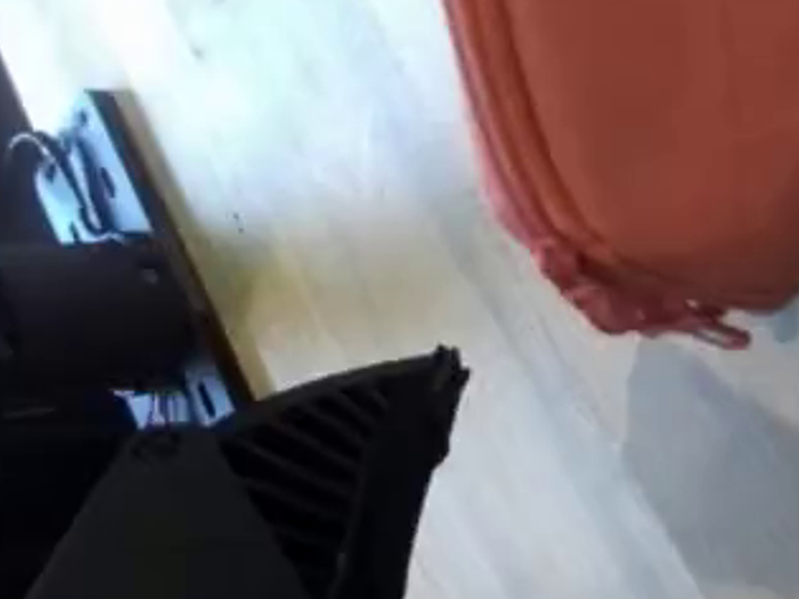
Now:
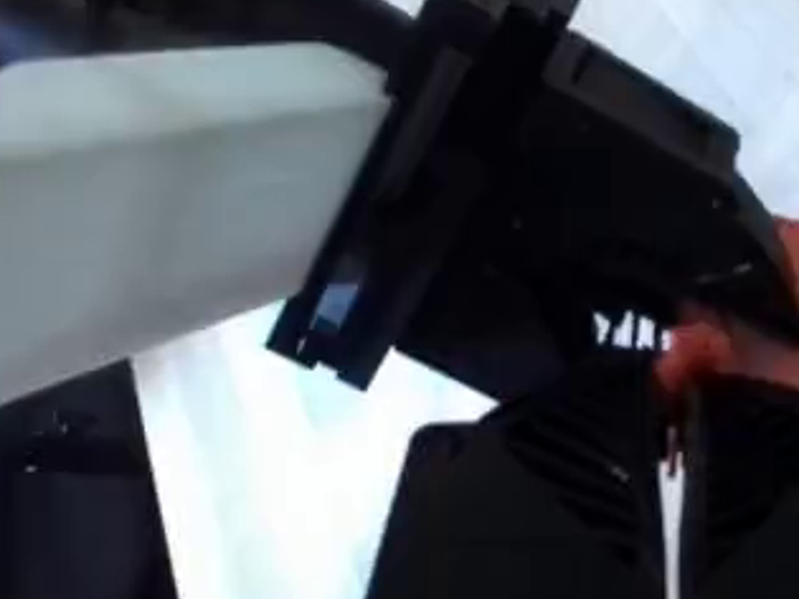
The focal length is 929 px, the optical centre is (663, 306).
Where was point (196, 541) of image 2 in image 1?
[23, 36]
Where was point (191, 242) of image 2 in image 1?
out of view
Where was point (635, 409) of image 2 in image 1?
on the gripper
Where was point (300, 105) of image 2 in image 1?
out of view
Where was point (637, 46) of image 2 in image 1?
out of view
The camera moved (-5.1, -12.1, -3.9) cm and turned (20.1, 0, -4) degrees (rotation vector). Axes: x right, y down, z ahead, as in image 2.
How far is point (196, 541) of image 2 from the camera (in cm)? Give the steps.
Same point in image 1: (23, 36)
Lens distortion: small
Without the rotation = (23, 36) rotated by (-20.1, 0, 4) degrees = (60, 327)
Shift in y = 327 − 541 = -214 px
Pixels from centre = 327 − 306 = 21 px
Depth = (focal length × move down − pixels from centre × move ahead) / shift = (929 × (-12.1) − 21 × (-3.9)) / (-214) = (-11240.9 − (-81.9)) / (-214) = -11159 / (-214) = 52.1 cm
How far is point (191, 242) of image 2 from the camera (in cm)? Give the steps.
Same point in image 1: out of view, so can't triangulate
Estimated depth ≈ 16.5 cm
